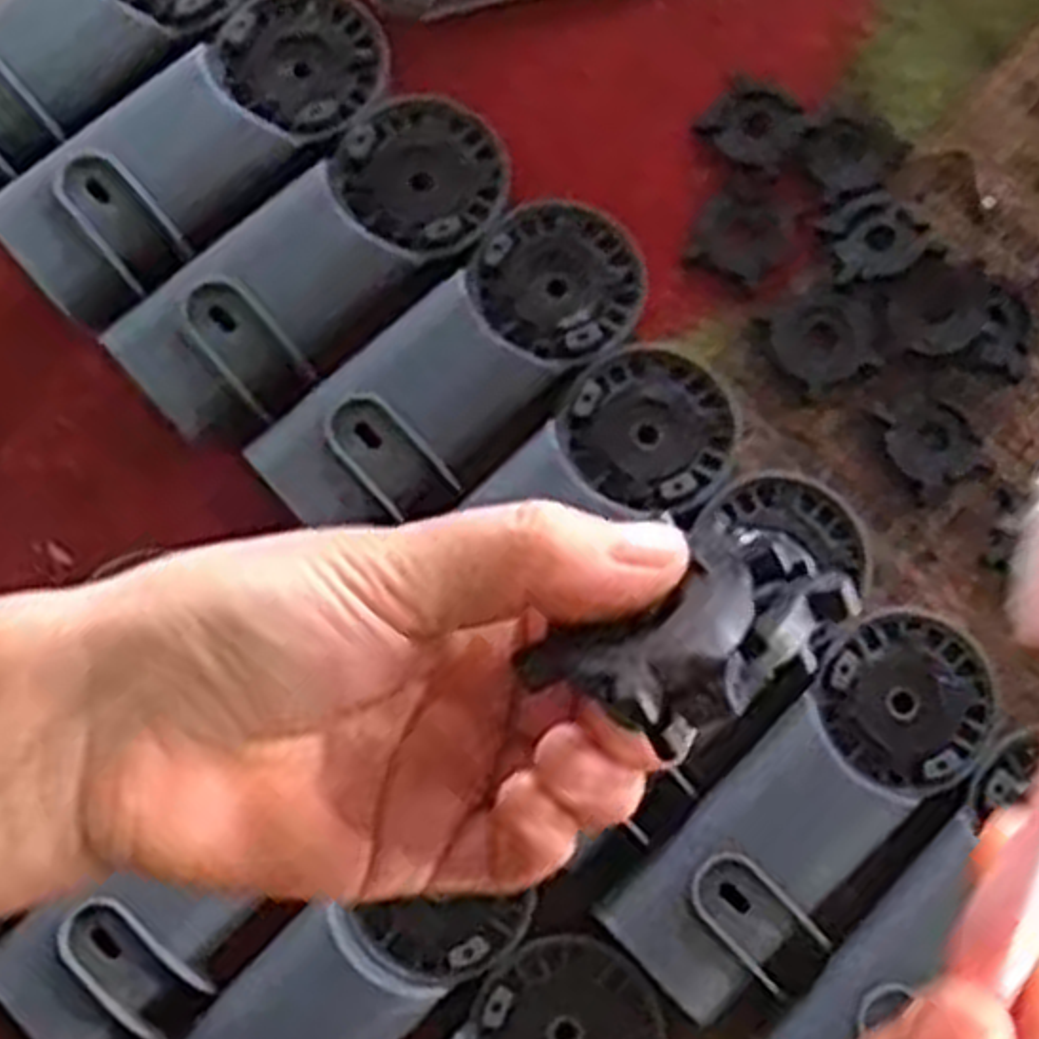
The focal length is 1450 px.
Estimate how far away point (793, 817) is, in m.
0.488
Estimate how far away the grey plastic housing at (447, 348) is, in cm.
54.4
